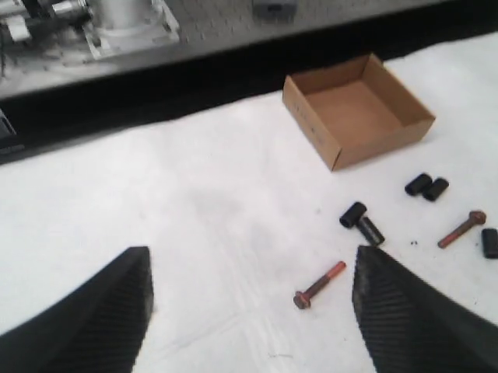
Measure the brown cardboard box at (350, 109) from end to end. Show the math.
Real size: about 15.1 cm
Opposite edges: (301, 127), (407, 89)
Apparent size = sqrt((407 - 301)^2 + (127 - 89)^2) = 113 px
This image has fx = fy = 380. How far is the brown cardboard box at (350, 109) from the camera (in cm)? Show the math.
Depth = focal length * real size / apparent size = 380 * 15.1 / 113 = 50.8 cm
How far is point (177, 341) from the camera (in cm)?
36.6
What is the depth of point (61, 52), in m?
0.499
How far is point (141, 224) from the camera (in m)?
0.432
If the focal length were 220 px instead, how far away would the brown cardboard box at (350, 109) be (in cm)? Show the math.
Depth = focal length * real size / apparent size = 220 * 15.1 / 113 = 29.4 cm
